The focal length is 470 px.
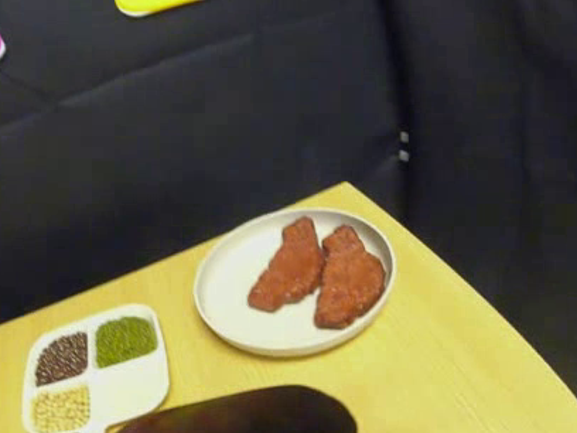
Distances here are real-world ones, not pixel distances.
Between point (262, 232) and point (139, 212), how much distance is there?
220 millimetres

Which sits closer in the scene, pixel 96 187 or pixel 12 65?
pixel 12 65

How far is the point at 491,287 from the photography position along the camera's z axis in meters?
0.844

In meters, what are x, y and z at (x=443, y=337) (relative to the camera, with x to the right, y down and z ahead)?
(0.139, 0.107, 0.357)

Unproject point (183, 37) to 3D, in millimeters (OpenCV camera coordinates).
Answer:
(-122, -275, 559)

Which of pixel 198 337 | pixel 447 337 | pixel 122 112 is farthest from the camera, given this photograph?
pixel 122 112

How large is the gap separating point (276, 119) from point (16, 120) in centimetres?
37.6

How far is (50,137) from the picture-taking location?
0.521 metres

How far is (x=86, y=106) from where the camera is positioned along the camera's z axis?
20.92 inches

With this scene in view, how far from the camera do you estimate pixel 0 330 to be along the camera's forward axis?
473 millimetres

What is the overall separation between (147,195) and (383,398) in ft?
1.497

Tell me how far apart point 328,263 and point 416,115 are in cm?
48.8

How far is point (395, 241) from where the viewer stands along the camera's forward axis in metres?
0.473

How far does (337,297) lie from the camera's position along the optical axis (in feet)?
1.305

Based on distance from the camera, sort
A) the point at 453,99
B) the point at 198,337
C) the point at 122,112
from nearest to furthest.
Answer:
the point at 198,337 → the point at 122,112 → the point at 453,99

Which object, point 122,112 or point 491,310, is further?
point 122,112

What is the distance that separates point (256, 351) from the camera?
370mm

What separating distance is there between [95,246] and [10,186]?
16.4 cm

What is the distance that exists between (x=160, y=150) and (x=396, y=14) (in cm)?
48.8

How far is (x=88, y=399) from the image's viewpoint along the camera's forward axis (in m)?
0.354

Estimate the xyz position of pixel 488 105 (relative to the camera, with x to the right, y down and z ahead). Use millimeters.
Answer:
(349, -202, 679)

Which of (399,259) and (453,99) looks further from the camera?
(453,99)

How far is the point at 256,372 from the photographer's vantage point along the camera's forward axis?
36.9 cm
